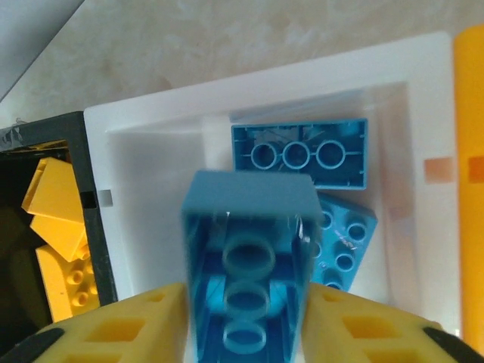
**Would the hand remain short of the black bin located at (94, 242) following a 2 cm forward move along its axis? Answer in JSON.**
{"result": true}

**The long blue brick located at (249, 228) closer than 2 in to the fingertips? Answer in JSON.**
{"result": true}

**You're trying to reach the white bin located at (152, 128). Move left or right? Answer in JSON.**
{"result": "left"}

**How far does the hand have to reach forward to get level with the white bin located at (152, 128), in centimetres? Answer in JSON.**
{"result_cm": 3.9}

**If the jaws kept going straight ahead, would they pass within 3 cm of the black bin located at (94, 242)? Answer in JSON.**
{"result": false}

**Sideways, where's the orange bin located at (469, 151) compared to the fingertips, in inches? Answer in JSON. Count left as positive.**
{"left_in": -2.2}

